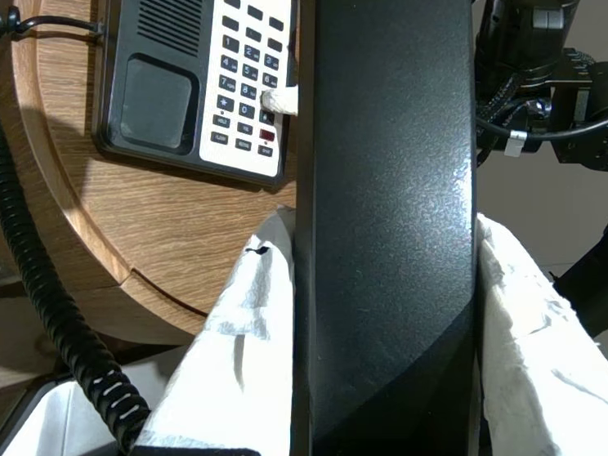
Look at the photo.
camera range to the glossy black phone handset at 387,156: 95 mm
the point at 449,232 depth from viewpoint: 93 mm
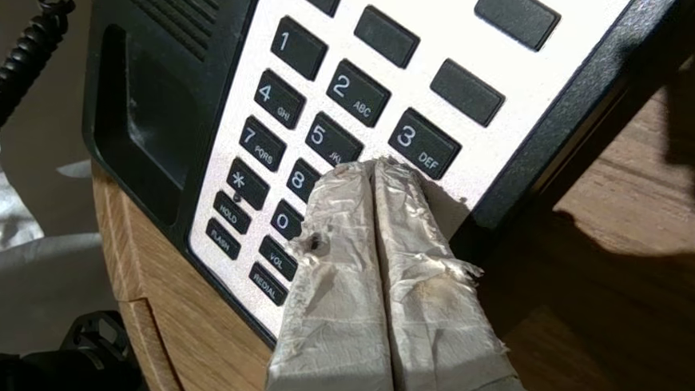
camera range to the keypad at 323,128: 135 mm
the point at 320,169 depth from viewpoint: 139 mm
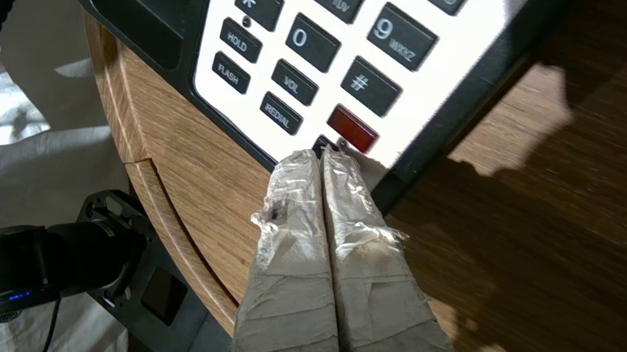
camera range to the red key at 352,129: 118 mm
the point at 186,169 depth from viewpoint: 201 mm
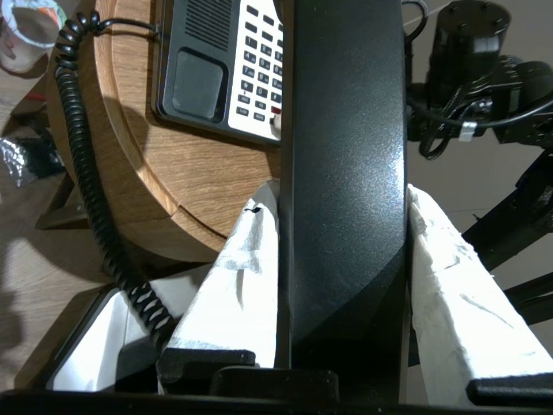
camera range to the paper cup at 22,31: 709 mm
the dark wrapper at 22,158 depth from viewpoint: 815 mm
